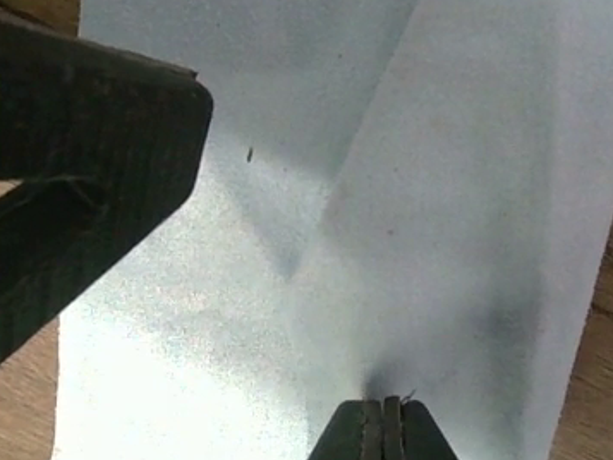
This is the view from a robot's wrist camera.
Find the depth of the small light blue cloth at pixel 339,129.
Approx. 9.8cm.

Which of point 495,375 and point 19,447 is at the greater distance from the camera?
Point 19,447.

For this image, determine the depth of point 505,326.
Approx. 10.0cm.

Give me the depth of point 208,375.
Approx. 11.5cm.

